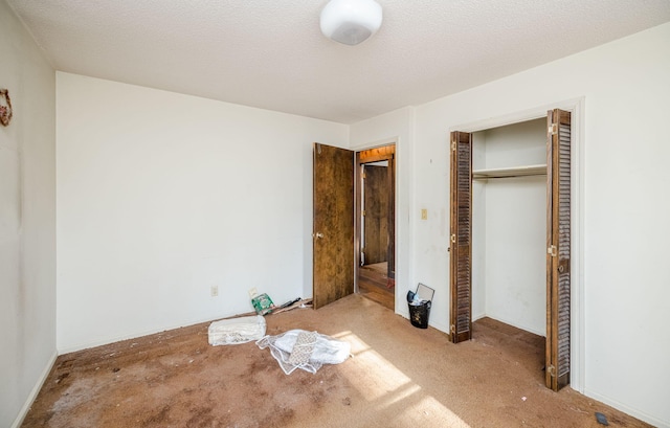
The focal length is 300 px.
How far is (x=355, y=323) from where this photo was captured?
10.3 ft

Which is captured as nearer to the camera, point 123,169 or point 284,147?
point 123,169

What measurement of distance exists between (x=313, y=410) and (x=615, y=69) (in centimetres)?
290

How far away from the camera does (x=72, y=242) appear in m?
2.52

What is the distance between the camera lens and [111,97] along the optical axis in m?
2.63

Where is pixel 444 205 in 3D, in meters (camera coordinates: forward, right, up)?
(2.97, 1.10, 0.08)

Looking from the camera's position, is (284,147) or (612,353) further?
(284,147)

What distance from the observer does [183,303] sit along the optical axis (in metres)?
3.03

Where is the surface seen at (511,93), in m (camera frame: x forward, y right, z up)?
(2.44, 1.45, 0.99)

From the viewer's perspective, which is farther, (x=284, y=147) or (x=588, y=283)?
(x=284, y=147)

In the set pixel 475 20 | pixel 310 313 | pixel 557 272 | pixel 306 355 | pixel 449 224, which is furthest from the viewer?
pixel 310 313

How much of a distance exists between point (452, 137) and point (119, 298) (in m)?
3.38

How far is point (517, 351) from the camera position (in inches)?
101

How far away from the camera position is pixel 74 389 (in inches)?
80.7

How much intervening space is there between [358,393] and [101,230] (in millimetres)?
2555

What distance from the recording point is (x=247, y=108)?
334 centimetres

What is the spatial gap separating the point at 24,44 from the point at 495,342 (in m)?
4.16

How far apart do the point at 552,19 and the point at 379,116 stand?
6.87 ft

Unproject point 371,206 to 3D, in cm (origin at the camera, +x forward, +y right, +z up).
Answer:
(563, 69, 14)

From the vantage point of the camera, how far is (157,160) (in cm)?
286

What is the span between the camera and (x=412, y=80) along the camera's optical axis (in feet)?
8.36

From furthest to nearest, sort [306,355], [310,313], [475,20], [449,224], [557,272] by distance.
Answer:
[310,313]
[449,224]
[306,355]
[557,272]
[475,20]

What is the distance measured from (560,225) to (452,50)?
1.41m
